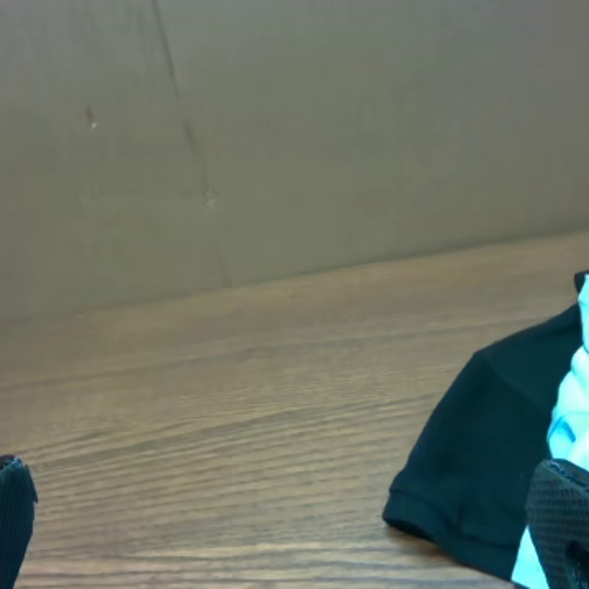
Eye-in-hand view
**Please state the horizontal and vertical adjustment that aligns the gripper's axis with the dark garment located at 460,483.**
The sideways and vertical offset from the gripper's axis to the dark garment located at 460,483 is 10.2 cm right and 15.3 cm down.

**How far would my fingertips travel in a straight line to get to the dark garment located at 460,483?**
The straight-line distance between the gripper tips and the dark garment located at 460,483 is 24.2 cm.

